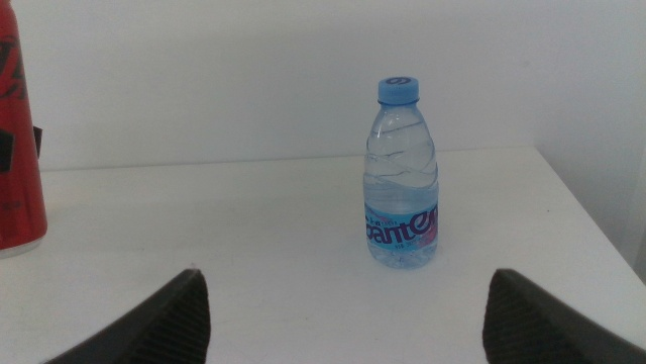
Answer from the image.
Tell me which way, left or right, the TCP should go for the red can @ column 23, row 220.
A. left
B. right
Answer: A.
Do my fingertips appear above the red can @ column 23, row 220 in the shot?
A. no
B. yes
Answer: A.
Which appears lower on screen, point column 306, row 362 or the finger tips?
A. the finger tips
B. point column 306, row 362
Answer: B.
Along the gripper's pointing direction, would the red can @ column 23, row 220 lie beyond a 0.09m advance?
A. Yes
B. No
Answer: A.
